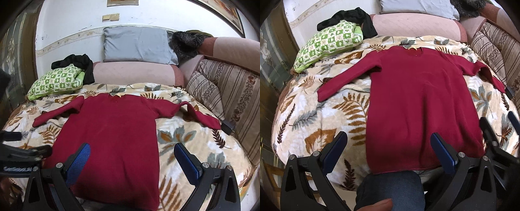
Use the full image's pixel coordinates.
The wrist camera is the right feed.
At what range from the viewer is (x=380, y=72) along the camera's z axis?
0.33m

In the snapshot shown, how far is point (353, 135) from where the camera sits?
0.23 meters

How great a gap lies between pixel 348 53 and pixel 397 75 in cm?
34.6

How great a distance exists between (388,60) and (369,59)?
0.08m

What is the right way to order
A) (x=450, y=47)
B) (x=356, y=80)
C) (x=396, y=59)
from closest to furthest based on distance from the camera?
(x=356, y=80)
(x=396, y=59)
(x=450, y=47)

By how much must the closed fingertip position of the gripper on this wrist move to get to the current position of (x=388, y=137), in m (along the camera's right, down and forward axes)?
(-0.001, 0.034, 0.083)

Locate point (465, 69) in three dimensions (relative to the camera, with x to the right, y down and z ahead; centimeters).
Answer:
(31.4, -15.0, 30.2)

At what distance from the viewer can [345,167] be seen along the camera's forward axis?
196 millimetres

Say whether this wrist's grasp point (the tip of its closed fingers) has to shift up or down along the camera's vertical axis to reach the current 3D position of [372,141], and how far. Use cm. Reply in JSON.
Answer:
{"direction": "down", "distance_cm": 4.3}

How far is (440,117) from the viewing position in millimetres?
215

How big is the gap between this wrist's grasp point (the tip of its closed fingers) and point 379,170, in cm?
11.0

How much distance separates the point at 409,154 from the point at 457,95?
0.713 feet

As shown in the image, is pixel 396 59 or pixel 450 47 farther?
pixel 450 47

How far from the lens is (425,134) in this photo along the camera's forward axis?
20.2 cm

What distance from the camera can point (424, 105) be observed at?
242mm

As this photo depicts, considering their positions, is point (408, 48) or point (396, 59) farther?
point (408, 48)

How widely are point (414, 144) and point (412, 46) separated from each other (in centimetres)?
44.9

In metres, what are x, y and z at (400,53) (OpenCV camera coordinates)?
(0.051, -0.232, 0.395)

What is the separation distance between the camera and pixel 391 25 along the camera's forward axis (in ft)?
1.54

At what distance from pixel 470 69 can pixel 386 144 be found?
449 millimetres

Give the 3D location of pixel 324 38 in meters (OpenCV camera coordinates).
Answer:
(-0.365, -0.381, 0.376)

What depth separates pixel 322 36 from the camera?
0.37 metres

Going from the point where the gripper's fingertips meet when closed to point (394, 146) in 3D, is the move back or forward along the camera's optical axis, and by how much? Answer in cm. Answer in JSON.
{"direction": "forward", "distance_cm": 7.1}

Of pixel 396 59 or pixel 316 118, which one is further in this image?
pixel 396 59

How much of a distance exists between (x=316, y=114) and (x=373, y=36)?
53.8cm

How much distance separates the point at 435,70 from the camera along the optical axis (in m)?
0.31

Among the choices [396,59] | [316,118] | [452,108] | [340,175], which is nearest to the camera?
[340,175]
